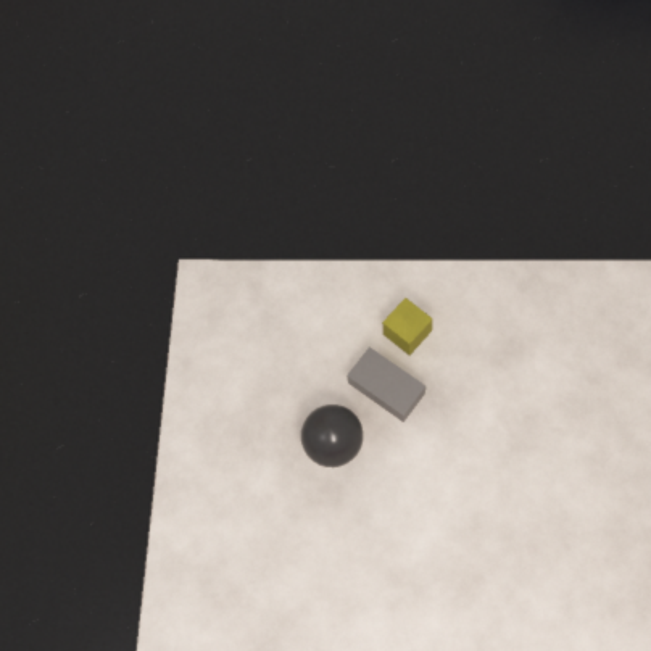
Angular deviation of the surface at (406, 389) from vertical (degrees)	90
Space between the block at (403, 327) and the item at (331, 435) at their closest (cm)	10
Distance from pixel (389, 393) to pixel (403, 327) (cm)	7
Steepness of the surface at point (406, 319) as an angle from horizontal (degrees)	0
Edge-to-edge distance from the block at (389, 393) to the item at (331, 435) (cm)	3
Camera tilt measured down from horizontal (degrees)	68
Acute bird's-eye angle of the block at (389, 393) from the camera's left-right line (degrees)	38
